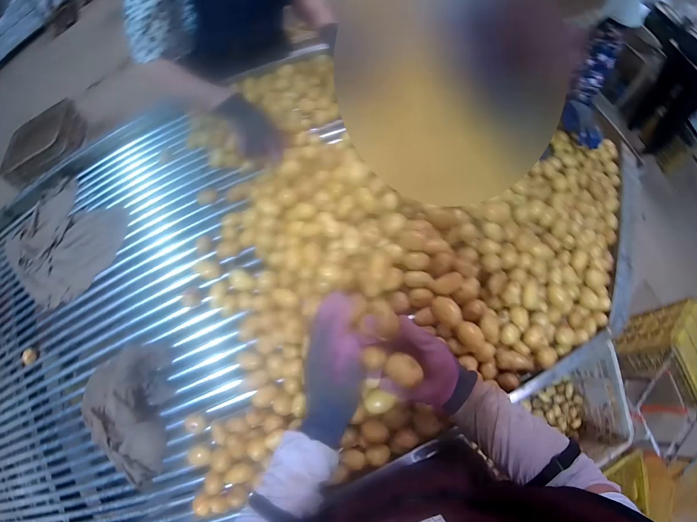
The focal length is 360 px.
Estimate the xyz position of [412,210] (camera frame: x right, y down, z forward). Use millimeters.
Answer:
(121, -98, 669)

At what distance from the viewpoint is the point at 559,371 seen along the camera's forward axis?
528 mm

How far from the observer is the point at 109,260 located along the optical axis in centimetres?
65.8

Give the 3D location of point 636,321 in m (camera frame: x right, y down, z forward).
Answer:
(1.198, 0.234, 1.103)

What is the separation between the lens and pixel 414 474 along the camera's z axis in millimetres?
450

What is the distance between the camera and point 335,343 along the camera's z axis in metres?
0.39

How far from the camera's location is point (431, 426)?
1.613 ft

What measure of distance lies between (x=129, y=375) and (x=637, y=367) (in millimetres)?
1499

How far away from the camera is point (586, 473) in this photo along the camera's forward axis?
280 mm

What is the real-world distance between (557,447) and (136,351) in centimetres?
71.2

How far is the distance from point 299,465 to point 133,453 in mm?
390

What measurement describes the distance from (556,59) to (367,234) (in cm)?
70.5

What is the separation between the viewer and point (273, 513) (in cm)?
32.5

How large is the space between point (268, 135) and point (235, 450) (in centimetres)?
60.7

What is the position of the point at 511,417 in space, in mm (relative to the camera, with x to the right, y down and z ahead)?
(200, 190, 372)

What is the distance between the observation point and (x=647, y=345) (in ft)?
2.96

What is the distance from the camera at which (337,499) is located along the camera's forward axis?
1.327ft
